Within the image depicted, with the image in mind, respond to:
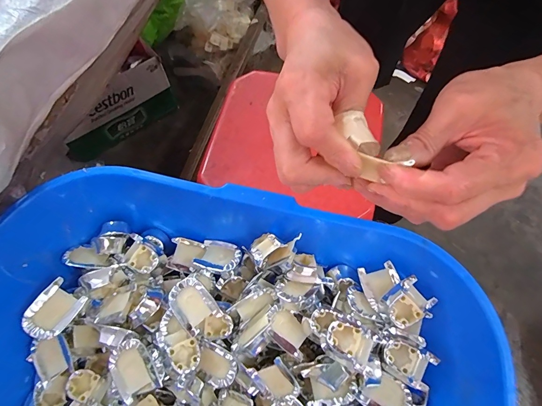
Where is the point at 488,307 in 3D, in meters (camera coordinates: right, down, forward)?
(0.202, 0.097, 0.289)

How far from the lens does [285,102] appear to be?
173 millimetres

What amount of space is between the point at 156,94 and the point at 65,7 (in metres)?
0.739

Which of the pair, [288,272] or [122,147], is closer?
[288,272]

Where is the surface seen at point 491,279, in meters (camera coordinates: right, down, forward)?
(0.657, 0.228, 0.926)

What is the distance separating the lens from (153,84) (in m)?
1.032

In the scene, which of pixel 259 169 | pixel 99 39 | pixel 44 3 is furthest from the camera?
pixel 259 169

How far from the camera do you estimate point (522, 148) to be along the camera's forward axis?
15.4cm

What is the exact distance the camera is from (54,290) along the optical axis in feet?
1.073

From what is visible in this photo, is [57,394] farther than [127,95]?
No

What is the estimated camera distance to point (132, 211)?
1.271 ft

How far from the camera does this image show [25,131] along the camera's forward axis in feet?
1.110

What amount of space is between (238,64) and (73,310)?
97.3cm

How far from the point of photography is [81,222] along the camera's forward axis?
37.3cm

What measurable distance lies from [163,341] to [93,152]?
92.0 cm

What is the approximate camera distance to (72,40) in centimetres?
37.7

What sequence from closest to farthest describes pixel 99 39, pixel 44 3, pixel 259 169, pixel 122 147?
pixel 44 3 < pixel 99 39 < pixel 259 169 < pixel 122 147

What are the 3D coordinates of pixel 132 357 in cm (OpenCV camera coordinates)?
(-14.0, 15.5, 31.3)

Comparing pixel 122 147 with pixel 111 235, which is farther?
pixel 122 147

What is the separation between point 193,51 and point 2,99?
1004mm

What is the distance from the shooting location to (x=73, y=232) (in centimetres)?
37.3

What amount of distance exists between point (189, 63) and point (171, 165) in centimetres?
41.8

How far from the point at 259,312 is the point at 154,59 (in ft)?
2.996
